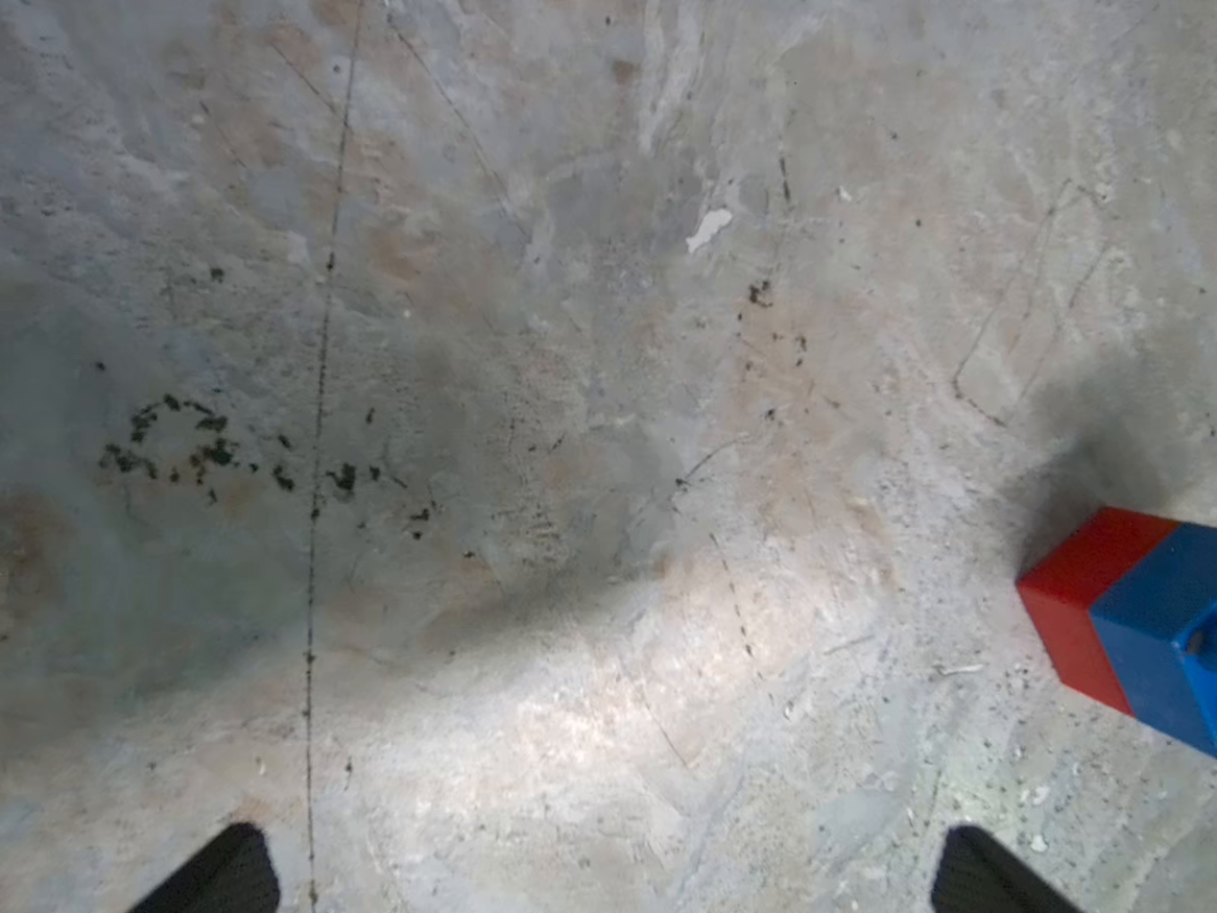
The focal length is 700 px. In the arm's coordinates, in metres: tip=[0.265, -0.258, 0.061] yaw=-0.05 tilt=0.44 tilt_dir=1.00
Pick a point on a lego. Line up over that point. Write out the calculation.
Lego: pixel (1071, 577)
Spot straight below the gripper: (545, 686)
Error right in the picture: about 0.121 m
Error up in the picture: about 0.016 m
Picture right, in the arm's axes = (cos(yaw), sin(yaw)) = (cos(-0.05), sin(-0.05)) = (0.999, -0.050)
Picture up, in the arm's axes = (-sin(yaw), cos(yaw)) = (0.050, 0.999)
Move = error right * picture right + error up * picture up = 0.121 * (0.999, -0.050) + 0.016 * (0.050, 0.999) = (0.122, 0.010) m
New position = tip + move = (0.265, -0.258) + (0.122, 0.010) = (0.387, -0.248) m
Distance to move = sqrt(0.122^2 + 0.010^2) = 0.122 m
Lined up before moving (within 0.02 m)? 0.122 >= 0.02, so no
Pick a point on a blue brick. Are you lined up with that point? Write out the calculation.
Blue brick: pixel (1183, 651)
Spot straight below the gripper: (545, 686)
Error right in the picture: about 0.121 m
Error up in the picture: about 0.010 m
Picture right, in the arm's axes = (cos(yaw), sin(yaw)) = (cos(-0.05), sin(-0.05)) = (0.999, -0.050)
Picture up, in the arm's axes = (-sin(yaw), cos(yaw)) = (0.050, 0.999)
Move = error right * picture right + error up * picture up = 0.121 * (0.999, -0.050) + 0.010 * (0.050, 0.999) = (0.121, 0.004) m
New position = tip + move = (0.265, -0.258) + (0.121, 0.004) = (0.386, -0.254) m
Distance to move = sqrt(0.121^2 + 0.004^2) = 0.121 m
Lined up (within 0.02 m)? 0.121 >= 0.02, so no
